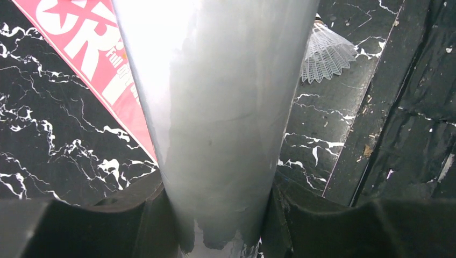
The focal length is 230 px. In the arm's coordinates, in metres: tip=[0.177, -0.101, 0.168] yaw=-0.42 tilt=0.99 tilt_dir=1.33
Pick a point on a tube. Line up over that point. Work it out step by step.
Tube: pixel (215, 50)
Spot straight below the gripper: (254, 156)
Offset right in the picture: about 0.024 m (measured in the arm's xy plane; from this camera angle, the point appears left of the landing spot)
Offset up in the picture: about 0.029 m
Picture right, in the arm's axes = (cos(yaw), sin(yaw)) = (cos(-0.42), sin(-0.42)) = (0.913, -0.408)
Picture up, in the arm's axes = (-sin(yaw), cos(yaw)) = (0.408, 0.913)
Move = offset right * picture right + offset up * picture up = 0.024 * (0.913, -0.408) + 0.029 * (0.408, 0.913) = (0.034, 0.017) m
Target = tip + move = (0.177, -0.101) + (0.034, 0.017) = (0.211, -0.084) m
Length of the move = sqrt(0.034^2 + 0.017^2) = 0.038 m
Lined up to begin with (within 0.02 m)? 0.038 >= 0.02, so no
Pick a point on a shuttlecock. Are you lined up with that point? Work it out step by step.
Shuttlecock: pixel (329, 55)
Spot straight below the gripper: (254, 156)
Offset right in the picture: about 0.094 m
Offset up in the picture: about 0.123 m
Picture right, in the arm's axes = (cos(yaw), sin(yaw)) = (cos(-0.42), sin(-0.42)) = (0.913, -0.408)
Picture up, in the arm's axes = (-sin(yaw), cos(yaw)) = (0.408, 0.913)
Move = offset right * picture right + offset up * picture up = 0.094 * (0.913, -0.408) + 0.123 * (0.408, 0.913) = (0.136, 0.074) m
Target = tip + move = (0.177, -0.101) + (0.136, 0.074) = (0.313, -0.027) m
Length of the move = sqrt(0.136^2 + 0.074^2) = 0.155 m
Lined up (within 0.02 m)? 0.155 >= 0.02, so no
